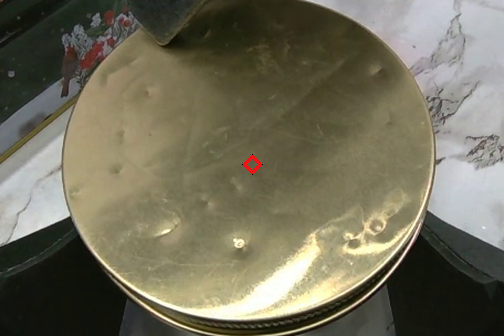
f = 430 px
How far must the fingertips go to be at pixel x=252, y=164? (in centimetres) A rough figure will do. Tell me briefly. Distance is 6 centimetres.
